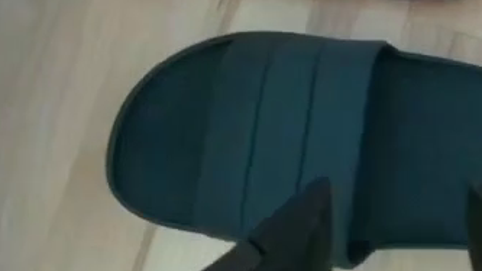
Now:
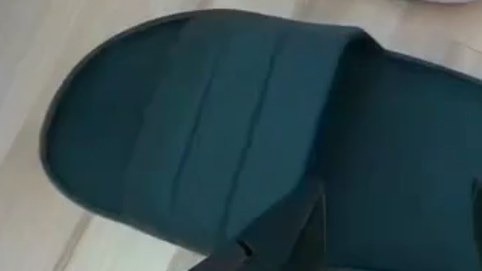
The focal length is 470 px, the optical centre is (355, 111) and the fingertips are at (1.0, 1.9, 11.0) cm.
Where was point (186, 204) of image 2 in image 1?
[255, 212]
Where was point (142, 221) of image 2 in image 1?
[216, 230]
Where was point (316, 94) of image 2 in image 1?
[355, 105]
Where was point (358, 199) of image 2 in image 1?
[395, 186]
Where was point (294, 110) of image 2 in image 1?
[339, 121]
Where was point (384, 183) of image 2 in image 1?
[415, 169]
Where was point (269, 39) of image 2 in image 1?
[307, 59]
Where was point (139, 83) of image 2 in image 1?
[188, 106]
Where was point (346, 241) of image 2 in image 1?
[390, 224]
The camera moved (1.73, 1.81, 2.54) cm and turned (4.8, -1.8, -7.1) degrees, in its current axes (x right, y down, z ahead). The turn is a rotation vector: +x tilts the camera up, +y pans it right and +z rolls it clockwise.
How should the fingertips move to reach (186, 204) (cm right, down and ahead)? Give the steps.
Same point in image 1: (255, 212)
Lens distortion: small
Corrected for the turn = (255, 212) rotated by (-4.8, 1.8, 7.1) degrees = (254, 241)
Parallax in x = 254 - 186 = 68 px
Pixels from centre = 254 - 355 = -101 px
Depth = (focal length × move right - pixels from centre × move ahead) / parallax = (470 × 1.73 - (-101) × 2.54) / 68 = (813.1 - (-256.54)) / 68 = 1069.64 / 68 = 15.7 cm
Right of the camera = (x - centre x) × depth / focal length = (186 - 355) × 15.7 / 470 = -5.6 cm
Down from the camera = (y - centre y) × depth / focal length = (204 - 111) × 15.7 / 470 = 3.1 cm
Offset = (right, down, depth) - fingertips = (-5.6, 3.1, 15.7) - (1.0, 1.9, 11.0) = (-6.6, 1.2, 4.7) cm
Between the fingers? no
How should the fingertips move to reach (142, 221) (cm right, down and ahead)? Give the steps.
Same point in image 1: (216, 230)
Lens distortion: small
Corrected for the turn = (216, 230) rotated by (-4.8, 1.8, 7.1) degrees = (213, 254)
Parallax in x = 213 - 142 = 71 px
Pixels from centre = 213 - 355 = -142 px
Depth = (focal length × move right - pixels from centre × move ahead) / parallax = (470 × 1.73 - (-142) × 2.54) / 71 = (813.1 - (-360.68)) / 71 = 1173.78 / 71 = 16.5 cm
Right of the camera = (x - centre x) × depth / focal length = (142 - 355) × 16.5 / 470 = -7.5 cm
Down from the camera = (y - centre y) × depth / focal length = (221 - 111) × 16.5 / 470 = 3.9 cm
Offset = (right, down, depth) - fingertips = (-7.5, 3.9, 16.5) - (1.0, 1.9, 11.0) = (-8.5, 2.0, 5.5) cm
Between the fingers? no
